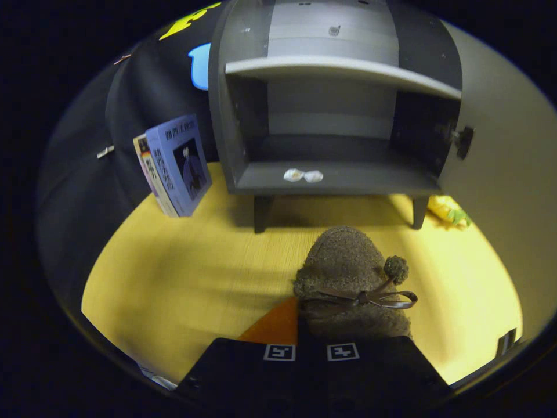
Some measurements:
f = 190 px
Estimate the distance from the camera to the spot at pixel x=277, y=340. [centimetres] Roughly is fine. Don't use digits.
eight centimetres
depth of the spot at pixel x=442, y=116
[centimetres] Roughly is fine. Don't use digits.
nineteen centimetres
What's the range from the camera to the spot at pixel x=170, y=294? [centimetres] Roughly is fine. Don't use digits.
twenty-six centimetres
